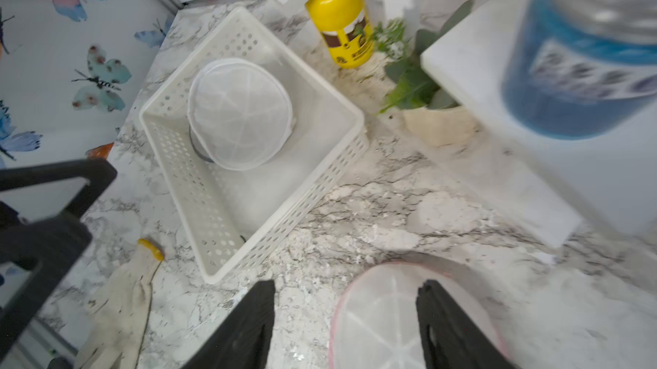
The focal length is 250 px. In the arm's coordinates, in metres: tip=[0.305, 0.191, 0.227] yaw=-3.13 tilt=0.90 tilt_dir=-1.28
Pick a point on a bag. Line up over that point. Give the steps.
Bag: at (390, 323)
Where the gripper would land: (395, 279)
Gap right in the image: about -0.004 m
Gap up in the image: about -0.031 m
Image right, in the arm's axes = (cos(yaw), sin(yaw)) = (cos(-3.13), sin(-3.13)) = (-1.000, -0.012)
Image up, in the arm's axes = (-sin(yaw), cos(yaw)) = (0.012, -1.000)
Move = gap right * image right + gap up * image up = -0.004 * (-1.000, -0.012) + (-0.031) * (0.012, -1.000) = (0.004, 0.031) m
New position = tip + move = (0.305, 0.191) + (0.004, 0.031) = (0.309, 0.222) m
Length of the move = sqrt(0.004^2 + 0.031^2) = 0.031 m
Lined up before the move (within 0.02 m)? 0.031 >= 0.02, so no
